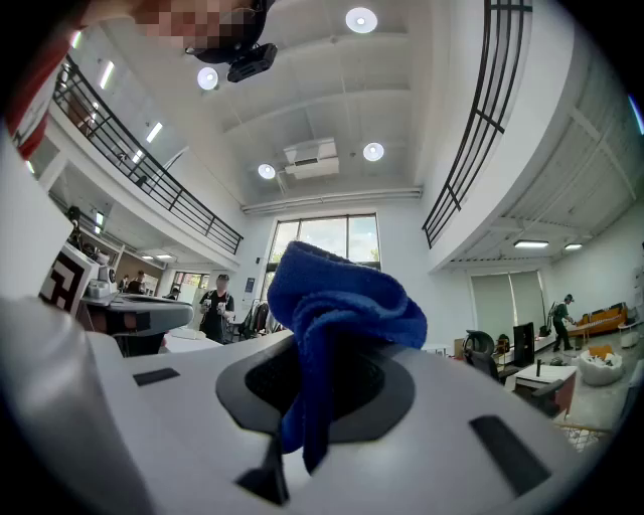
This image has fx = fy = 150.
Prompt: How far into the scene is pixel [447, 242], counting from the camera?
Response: Looks like 2.52m.

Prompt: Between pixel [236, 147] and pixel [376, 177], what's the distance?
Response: About 4.78m, straight-line.

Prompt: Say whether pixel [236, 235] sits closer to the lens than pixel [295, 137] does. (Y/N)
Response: N

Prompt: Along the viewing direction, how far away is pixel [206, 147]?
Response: 3.51m.

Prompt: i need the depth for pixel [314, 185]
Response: Depth: 5.34m.

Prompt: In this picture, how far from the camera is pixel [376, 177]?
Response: Roughly 4.71m from the viewpoint.

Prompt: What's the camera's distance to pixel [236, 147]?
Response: Close to 3.99m.

